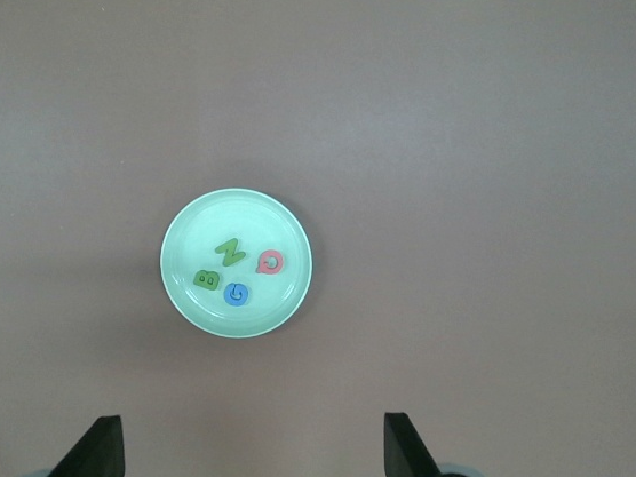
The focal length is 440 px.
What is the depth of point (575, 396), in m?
0.617
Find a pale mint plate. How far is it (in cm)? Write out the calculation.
Pixel: (236, 252)
Edges: (160, 263), (311, 263)
Apparent size = 311 - 160 = 151 px
Real size ≈ 19.8 cm
Distance = focal length × real size / apparent size = 440 × 19.8 / 151 = 57.7 cm
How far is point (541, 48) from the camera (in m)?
0.548
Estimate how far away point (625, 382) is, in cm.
61.1
